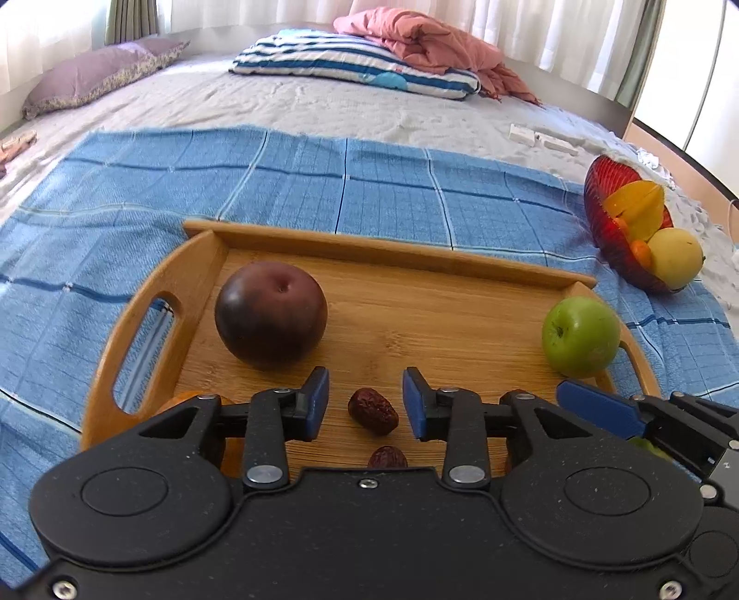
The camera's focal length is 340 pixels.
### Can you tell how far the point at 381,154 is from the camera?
42.5 cm

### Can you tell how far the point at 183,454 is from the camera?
6.0 cm

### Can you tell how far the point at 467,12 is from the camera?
105.2 cm

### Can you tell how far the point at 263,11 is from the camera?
102.7 cm

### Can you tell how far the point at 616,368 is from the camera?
22.6 cm

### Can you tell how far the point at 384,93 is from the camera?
76.5 cm

